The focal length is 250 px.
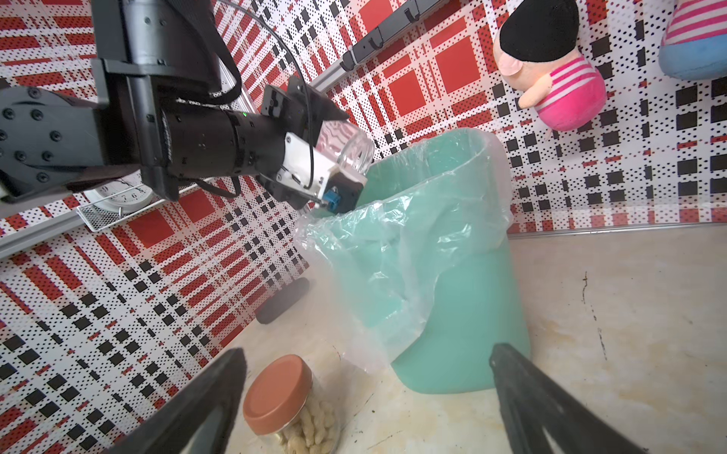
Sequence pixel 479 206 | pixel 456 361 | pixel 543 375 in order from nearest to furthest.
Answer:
pixel 543 375, pixel 479 206, pixel 456 361

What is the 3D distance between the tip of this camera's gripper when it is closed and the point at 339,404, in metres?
0.356

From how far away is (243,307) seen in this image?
787mm

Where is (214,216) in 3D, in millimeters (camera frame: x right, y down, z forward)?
(-449, -19, 750)

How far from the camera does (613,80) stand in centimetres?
38.3

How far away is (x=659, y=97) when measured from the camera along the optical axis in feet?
1.200

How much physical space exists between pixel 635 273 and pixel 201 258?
91.7cm

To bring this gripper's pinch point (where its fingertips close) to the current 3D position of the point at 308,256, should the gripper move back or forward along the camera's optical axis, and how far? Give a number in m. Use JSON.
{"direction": "forward", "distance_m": 0.151}

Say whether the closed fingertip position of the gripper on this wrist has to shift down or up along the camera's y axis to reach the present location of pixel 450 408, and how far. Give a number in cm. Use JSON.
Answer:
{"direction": "down", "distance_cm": 16.1}

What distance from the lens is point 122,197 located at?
544mm

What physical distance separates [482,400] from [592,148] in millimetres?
427

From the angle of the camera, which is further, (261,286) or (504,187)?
(261,286)

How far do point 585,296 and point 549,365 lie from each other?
12.0cm

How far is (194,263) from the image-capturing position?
70.4cm

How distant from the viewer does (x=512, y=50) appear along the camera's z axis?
0.341m

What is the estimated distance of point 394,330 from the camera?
9.97 inches

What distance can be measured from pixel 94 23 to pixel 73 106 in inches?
2.01

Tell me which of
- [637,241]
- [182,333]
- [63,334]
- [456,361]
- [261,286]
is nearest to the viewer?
[456,361]

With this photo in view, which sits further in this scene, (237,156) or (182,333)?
(182,333)

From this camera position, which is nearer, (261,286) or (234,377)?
(234,377)

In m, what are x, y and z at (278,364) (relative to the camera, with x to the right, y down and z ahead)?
(-0.115, 0.174, 0.334)

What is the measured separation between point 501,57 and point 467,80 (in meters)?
0.145

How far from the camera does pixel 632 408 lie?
0.789 ft

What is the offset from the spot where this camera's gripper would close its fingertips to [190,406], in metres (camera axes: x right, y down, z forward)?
(-0.048, -0.005, -0.027)

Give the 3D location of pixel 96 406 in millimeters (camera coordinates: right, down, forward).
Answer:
(-583, 369, 549)

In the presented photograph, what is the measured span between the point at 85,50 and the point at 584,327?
1.076 meters

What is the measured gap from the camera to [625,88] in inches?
14.97
